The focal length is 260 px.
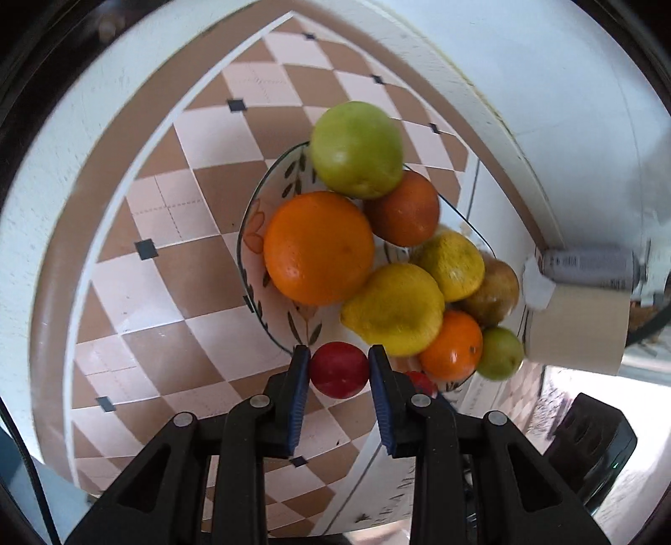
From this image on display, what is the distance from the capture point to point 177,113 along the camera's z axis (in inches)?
5.30

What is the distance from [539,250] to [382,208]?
1.322ft

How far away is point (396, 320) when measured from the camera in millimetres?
156

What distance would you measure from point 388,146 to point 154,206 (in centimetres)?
15.6

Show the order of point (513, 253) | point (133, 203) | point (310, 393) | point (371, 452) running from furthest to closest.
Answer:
1. point (513, 253)
2. point (371, 452)
3. point (310, 393)
4. point (133, 203)

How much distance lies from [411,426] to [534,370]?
0.530m

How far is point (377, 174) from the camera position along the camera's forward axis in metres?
0.133

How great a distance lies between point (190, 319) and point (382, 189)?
15.0 cm

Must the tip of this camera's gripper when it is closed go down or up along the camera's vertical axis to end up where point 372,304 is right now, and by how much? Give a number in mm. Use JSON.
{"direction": "up", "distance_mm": 23}

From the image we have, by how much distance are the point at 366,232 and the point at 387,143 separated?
0.173 ft

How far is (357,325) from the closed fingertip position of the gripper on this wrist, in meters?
0.042

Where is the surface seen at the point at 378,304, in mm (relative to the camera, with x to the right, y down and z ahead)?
(26, 12, 159)

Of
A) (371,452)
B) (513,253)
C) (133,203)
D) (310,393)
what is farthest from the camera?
(513,253)

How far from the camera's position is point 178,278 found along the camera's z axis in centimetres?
14.9

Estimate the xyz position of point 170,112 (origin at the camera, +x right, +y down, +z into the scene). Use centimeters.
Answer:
(-12.8, -13.2, 13.2)

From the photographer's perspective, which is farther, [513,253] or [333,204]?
[513,253]

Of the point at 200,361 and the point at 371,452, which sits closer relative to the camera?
the point at 200,361

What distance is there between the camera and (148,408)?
0.138 metres

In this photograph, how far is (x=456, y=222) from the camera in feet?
0.747

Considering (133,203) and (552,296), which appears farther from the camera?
(552,296)

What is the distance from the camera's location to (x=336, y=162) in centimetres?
13.1

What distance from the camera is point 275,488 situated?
0.181 metres

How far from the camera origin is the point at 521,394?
377 mm

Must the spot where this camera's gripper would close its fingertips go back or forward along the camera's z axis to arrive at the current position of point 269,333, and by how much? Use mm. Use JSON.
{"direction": "forward", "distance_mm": 42}

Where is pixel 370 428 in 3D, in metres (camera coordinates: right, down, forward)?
(0.031, 0.139, 0.220)

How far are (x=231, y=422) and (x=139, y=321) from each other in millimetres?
128

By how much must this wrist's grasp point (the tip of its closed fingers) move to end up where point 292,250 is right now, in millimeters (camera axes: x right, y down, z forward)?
(-24, -53, 4)
